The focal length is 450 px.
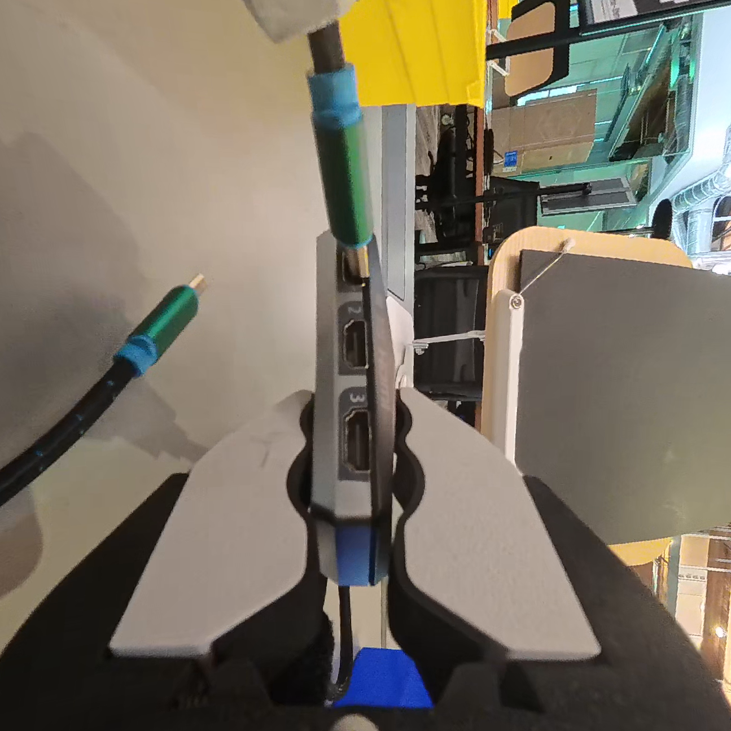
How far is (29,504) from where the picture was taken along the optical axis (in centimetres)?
12.0

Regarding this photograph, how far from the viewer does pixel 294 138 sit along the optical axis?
297mm

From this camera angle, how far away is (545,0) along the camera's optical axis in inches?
96.97

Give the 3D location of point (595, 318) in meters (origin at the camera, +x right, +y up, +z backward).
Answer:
(0.225, 0.041, -0.459)

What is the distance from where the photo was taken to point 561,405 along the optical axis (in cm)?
44.3

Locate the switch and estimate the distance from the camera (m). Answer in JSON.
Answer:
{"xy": [348, 416], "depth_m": 0.101}

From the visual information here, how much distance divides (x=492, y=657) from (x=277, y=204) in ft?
0.847

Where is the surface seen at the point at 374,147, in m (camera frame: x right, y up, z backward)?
(0.009, 0.204, -0.476)

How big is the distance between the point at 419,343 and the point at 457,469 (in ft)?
1.593

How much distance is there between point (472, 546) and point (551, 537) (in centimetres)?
1.5

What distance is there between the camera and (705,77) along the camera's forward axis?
4650 mm

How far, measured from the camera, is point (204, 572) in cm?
6.8

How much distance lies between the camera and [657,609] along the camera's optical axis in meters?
0.064

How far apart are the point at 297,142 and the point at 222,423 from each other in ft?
0.615

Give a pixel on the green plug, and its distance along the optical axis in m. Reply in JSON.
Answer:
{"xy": [342, 182], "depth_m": 0.106}

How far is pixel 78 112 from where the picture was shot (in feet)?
0.486

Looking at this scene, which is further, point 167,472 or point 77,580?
point 167,472

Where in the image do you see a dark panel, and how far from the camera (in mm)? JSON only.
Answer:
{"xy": [638, 387], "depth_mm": 477}
